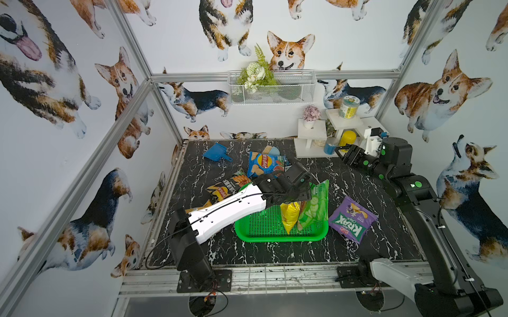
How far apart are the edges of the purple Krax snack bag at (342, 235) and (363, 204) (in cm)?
18.6
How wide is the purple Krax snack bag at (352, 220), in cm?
15.4
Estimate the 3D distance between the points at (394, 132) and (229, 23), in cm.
95.5
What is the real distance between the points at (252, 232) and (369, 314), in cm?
50.9
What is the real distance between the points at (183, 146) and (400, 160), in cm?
114.1
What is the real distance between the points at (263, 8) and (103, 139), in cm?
75.1
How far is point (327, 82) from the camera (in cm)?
100.3
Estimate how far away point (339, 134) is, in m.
1.100
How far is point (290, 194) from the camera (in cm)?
58.2
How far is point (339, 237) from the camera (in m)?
0.859
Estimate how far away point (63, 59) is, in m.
0.547
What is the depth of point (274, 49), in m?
0.879
